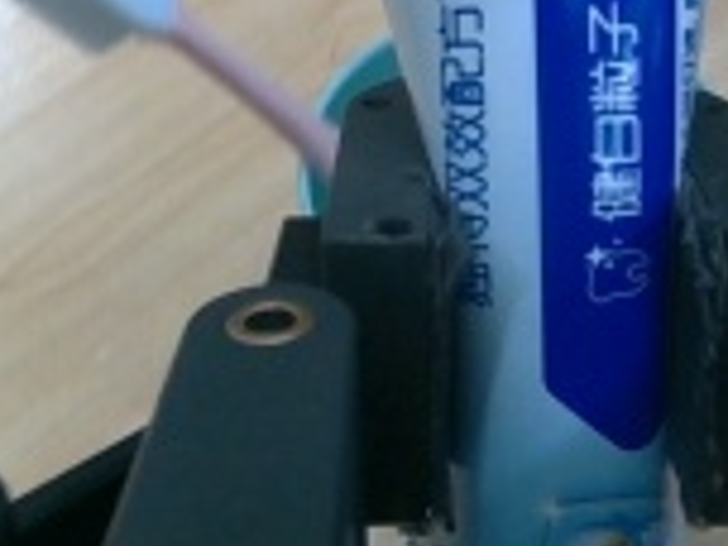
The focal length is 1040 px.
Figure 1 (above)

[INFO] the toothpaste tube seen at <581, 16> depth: 7.9 centimetres
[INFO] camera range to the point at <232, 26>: 34.9 centimetres
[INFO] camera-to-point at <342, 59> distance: 34.0 centimetres
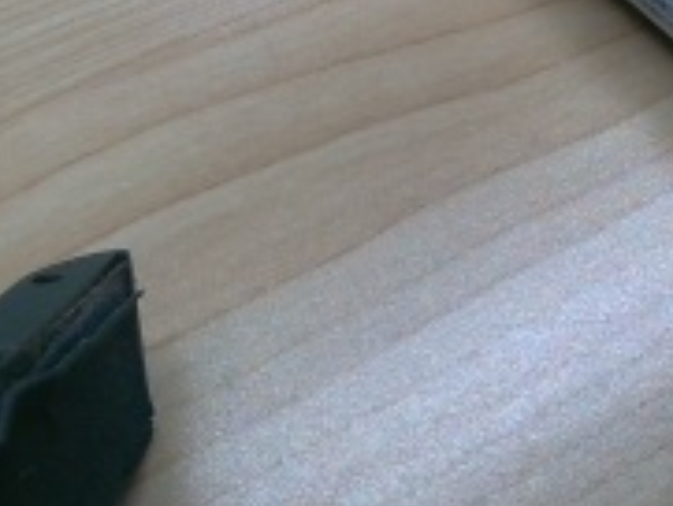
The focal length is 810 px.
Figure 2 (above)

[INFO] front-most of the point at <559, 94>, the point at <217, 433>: The point at <217, 433>
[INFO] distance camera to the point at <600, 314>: 10.7 centimetres
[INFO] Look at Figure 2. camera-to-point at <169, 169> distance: 12.2 centimetres
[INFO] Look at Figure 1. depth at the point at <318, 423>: 6.6 centimetres
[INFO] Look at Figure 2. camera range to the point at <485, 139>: 12.1 centimetres
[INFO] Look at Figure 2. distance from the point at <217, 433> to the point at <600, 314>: 5.3 centimetres
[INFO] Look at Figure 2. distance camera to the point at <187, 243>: 11.6 centimetres
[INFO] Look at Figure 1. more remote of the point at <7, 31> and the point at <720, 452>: The point at <7, 31>
